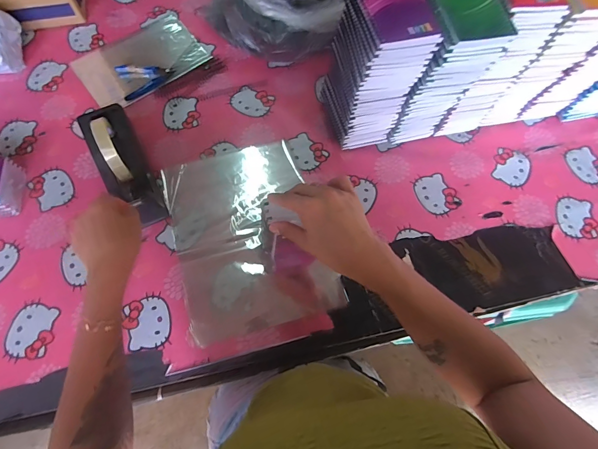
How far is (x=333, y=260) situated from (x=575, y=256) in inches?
21.33

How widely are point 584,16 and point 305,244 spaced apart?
49.7 cm

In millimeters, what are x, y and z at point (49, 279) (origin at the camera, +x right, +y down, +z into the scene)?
(-415, 91, 540)

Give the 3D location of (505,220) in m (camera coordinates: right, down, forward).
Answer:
(0.376, -0.009, 0.660)

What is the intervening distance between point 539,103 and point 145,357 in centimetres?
84.5

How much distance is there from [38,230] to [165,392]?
1.172 ft

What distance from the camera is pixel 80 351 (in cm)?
35.9

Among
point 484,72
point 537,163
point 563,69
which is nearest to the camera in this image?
point 484,72

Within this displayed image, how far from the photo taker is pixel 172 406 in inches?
51.29

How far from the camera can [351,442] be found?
250 mm

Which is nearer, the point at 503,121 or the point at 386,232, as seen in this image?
the point at 386,232

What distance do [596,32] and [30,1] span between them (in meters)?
1.035

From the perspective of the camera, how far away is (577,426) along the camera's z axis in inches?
13.16

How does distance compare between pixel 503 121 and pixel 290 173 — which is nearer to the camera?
pixel 290 173

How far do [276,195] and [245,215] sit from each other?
222 mm

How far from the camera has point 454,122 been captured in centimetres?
66.5

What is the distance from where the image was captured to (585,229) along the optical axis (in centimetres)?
67.9

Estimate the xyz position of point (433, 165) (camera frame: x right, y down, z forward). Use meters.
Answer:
(0.260, -0.118, 0.688)

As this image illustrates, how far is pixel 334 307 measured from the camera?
1.874 feet

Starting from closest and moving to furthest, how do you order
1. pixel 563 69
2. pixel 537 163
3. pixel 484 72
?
1. pixel 484 72
2. pixel 563 69
3. pixel 537 163

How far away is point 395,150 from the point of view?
694 mm

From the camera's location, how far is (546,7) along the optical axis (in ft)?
1.527

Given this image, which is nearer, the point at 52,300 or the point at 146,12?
the point at 52,300
